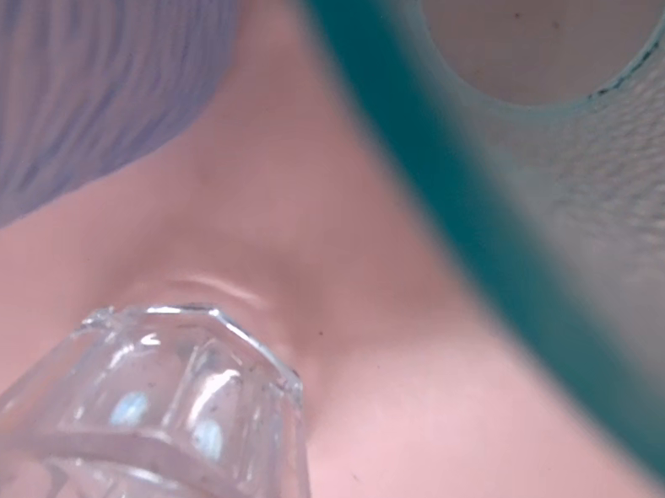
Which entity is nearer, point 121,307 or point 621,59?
point 621,59

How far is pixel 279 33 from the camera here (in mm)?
124

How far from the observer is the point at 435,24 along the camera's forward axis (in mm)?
121

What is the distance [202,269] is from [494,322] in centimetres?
7.1

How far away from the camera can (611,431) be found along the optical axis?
14.1cm

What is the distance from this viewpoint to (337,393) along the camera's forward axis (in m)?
0.14

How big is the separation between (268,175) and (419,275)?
0.04 m

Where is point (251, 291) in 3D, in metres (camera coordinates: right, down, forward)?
(-0.020, 0.010, 0.139)

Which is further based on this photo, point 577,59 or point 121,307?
point 121,307

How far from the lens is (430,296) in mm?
136

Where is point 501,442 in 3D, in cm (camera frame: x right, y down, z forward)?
(4.3, 4.6, 14.4)

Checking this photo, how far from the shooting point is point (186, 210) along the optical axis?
13.5 cm

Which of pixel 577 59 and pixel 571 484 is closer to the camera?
pixel 577 59

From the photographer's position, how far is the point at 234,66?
0.13m

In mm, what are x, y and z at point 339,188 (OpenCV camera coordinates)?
(1, -13, 131)

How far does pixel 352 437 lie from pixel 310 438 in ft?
0.04

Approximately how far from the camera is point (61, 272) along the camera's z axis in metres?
0.14

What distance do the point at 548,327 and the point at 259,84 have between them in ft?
0.28

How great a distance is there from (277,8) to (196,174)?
0.04m

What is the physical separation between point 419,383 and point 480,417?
0.057ft

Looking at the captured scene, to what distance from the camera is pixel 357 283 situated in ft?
0.45
